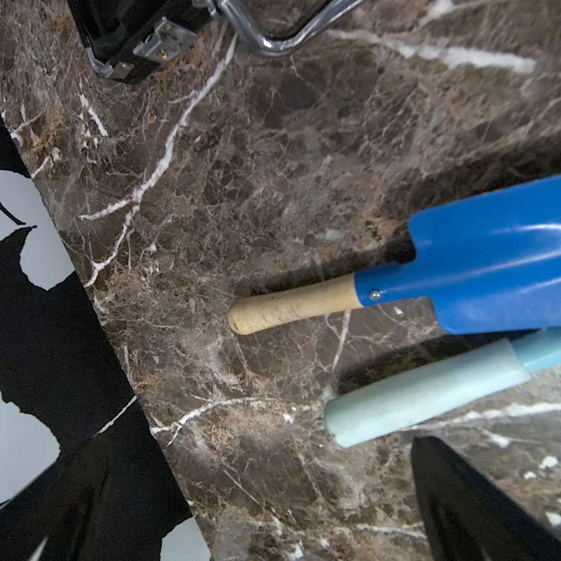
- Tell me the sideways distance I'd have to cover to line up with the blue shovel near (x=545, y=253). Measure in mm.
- Right by 108 mm
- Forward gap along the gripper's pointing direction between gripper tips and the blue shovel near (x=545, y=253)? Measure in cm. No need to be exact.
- 5 cm
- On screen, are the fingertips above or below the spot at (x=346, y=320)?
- Below
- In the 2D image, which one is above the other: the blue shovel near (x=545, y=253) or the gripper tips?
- The blue shovel near (x=545, y=253)
